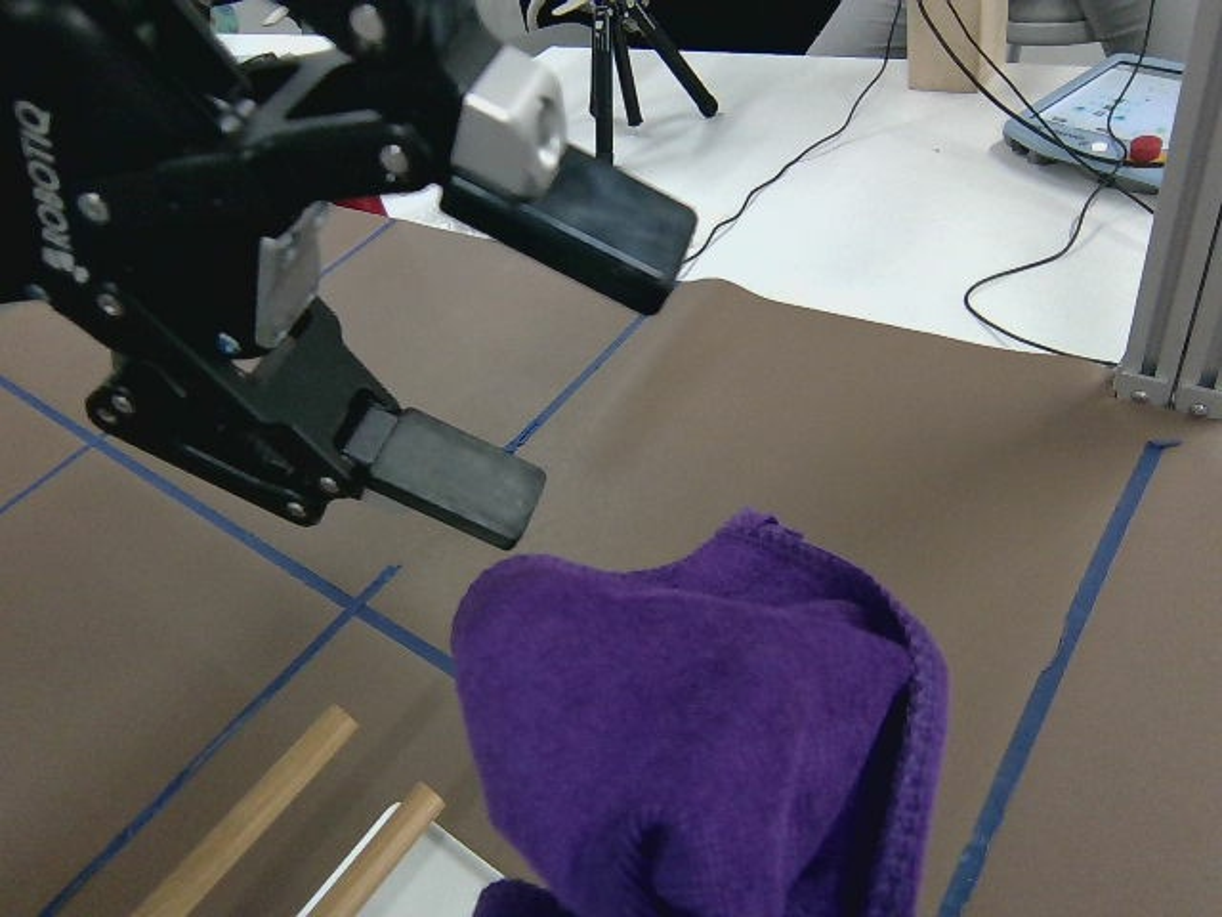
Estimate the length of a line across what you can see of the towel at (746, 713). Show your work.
Actual size ~ 9.2 cm
Opposite edges: (464, 713), (944, 713)
Size in the image = 944 - 464 = 480 px
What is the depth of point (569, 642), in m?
0.174
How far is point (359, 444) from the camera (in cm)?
24.3
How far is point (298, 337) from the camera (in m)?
0.235
